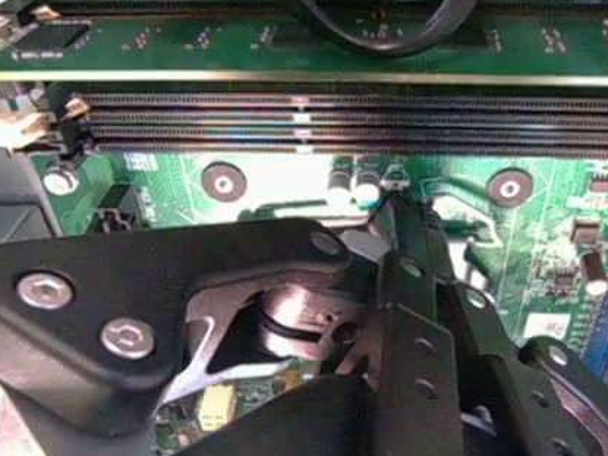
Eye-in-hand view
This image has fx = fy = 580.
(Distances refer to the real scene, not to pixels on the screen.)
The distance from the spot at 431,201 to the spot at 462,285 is 3.6 cm.
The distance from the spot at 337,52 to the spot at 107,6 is 5.5 cm.
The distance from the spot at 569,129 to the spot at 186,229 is 9.1 cm.
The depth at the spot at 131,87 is 14.1 cm.
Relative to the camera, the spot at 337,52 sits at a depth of 10.3 cm.
